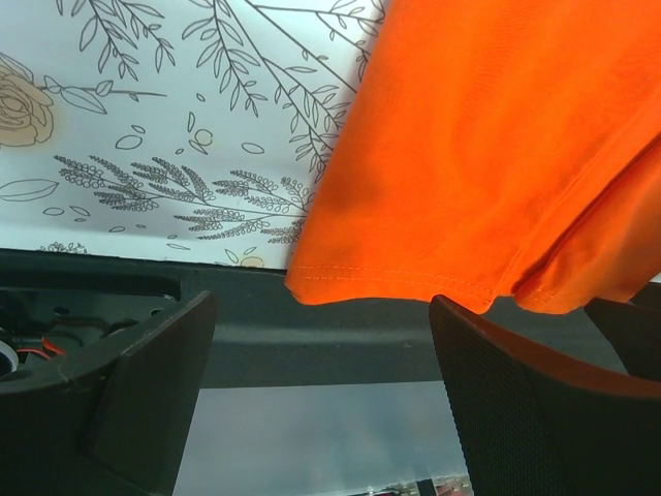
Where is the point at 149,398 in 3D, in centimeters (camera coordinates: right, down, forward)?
(-4.1, 3.5, 9.6)

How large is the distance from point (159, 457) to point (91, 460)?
1.29 inches

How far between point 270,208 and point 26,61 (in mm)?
87

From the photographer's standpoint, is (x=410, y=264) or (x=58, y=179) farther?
(x=410, y=264)

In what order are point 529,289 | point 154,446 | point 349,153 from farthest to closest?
point 529,289 > point 349,153 > point 154,446

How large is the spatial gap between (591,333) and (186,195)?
32.9 cm

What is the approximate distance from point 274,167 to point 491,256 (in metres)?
0.12

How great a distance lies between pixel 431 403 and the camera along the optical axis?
0.38m

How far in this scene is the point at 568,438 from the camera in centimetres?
6.3

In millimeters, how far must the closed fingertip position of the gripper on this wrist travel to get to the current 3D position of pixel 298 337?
98

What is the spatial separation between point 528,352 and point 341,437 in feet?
1.19

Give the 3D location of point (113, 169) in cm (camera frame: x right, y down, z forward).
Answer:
(-7.1, -2.8, 13.6)

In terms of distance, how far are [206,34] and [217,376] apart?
20.9 cm

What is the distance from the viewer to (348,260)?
0.602 feet

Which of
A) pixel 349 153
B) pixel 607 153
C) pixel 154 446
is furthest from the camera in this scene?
pixel 607 153

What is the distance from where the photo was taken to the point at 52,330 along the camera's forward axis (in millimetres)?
190

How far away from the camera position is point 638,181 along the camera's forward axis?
180 mm

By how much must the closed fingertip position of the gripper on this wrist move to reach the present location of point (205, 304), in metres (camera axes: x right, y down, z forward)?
(-0.039, 0.000, -0.010)

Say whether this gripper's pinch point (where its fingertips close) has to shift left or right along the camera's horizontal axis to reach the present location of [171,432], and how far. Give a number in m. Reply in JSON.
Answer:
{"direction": "left", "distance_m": 0.040}

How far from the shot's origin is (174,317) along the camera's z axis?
0.11 m

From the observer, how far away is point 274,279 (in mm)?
196

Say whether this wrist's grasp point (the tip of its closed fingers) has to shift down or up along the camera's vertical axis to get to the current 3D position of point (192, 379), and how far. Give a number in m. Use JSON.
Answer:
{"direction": "down", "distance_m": 0.022}

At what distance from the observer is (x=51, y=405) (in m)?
0.06

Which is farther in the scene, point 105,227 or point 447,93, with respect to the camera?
point 105,227

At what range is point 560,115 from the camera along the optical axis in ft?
0.49

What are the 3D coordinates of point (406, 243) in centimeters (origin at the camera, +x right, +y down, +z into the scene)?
(3.8, -0.4, 18.5)

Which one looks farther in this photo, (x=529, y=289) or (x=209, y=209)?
(x=529, y=289)
